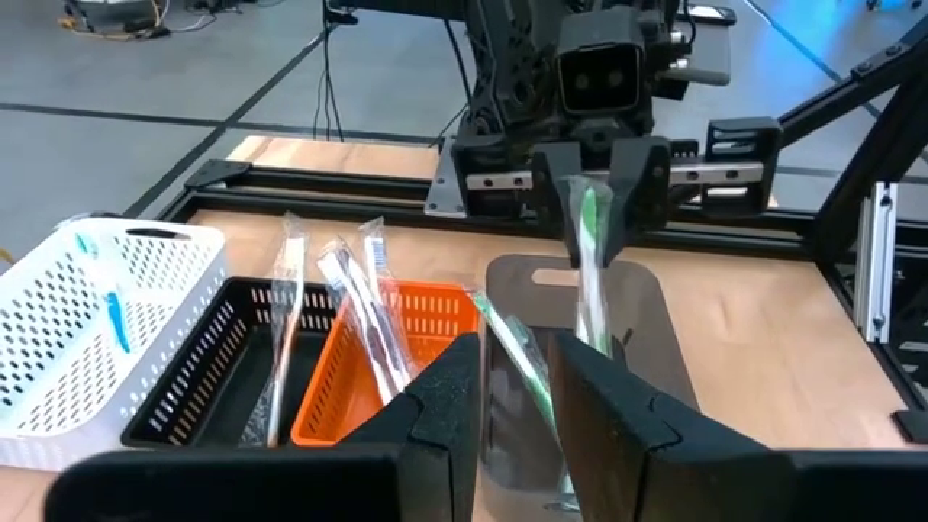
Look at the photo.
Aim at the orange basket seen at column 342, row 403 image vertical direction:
Down
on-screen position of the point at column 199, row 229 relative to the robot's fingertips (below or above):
Above
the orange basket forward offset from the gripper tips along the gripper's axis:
208 mm
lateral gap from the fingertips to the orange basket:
Left: 108 mm
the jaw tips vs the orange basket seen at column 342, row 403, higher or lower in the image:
Higher
